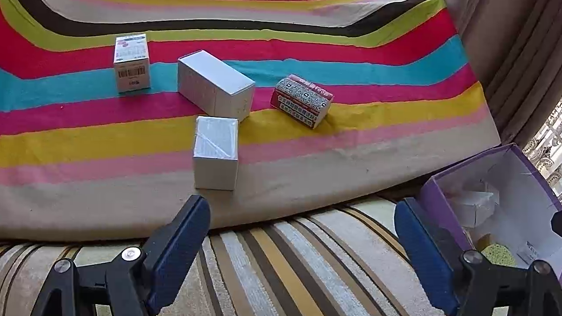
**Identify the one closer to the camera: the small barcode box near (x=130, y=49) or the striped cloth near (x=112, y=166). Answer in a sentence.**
Of the small barcode box near (x=130, y=49) and the striped cloth near (x=112, y=166), the shallower in depth is the striped cloth.

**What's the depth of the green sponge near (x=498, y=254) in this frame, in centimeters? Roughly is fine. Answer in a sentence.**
From the lens, the green sponge near (x=498, y=254) is about 27 centimetres away.

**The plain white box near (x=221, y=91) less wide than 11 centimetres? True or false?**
True

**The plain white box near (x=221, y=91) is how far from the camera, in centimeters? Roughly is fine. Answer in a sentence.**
The camera sees the plain white box near (x=221, y=91) at a depth of 24 centimetres.

